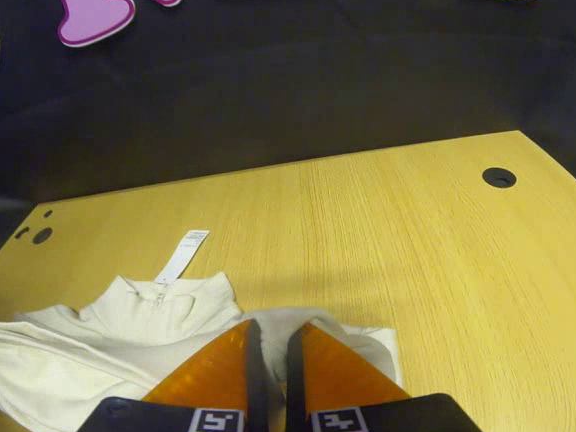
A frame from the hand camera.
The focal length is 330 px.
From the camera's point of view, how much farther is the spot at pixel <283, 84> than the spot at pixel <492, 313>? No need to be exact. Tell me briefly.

Estimated 5 inches.

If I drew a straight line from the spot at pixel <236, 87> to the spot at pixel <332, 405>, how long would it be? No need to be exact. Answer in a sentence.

The distance is about 17 inches.

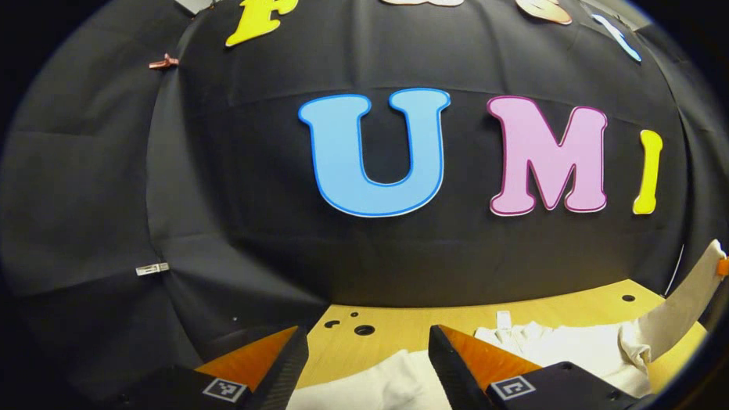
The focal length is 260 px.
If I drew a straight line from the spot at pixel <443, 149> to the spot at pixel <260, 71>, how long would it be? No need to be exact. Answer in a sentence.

The distance is about 20 inches.

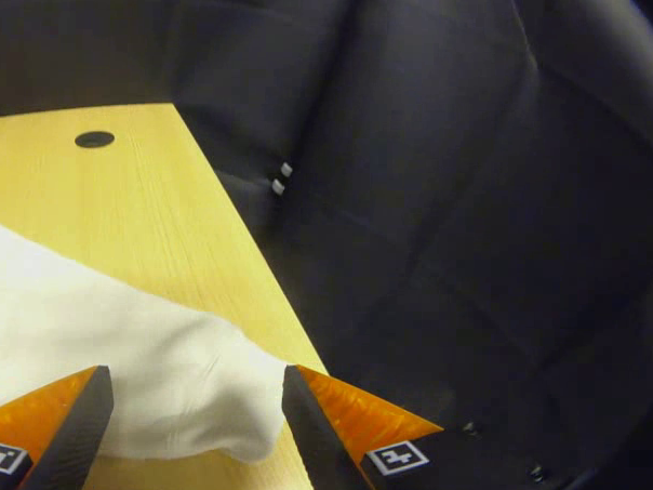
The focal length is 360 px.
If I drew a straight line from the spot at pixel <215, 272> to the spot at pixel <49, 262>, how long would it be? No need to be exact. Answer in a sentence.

The distance is about 5 inches.

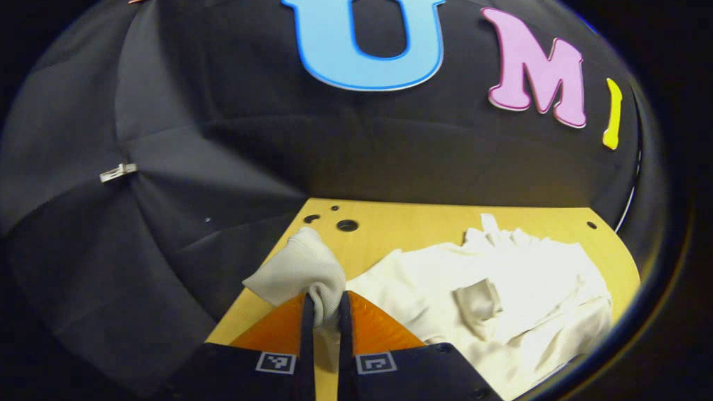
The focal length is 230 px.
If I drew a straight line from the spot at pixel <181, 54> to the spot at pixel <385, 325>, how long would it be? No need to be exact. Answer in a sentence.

The distance is about 27 inches.

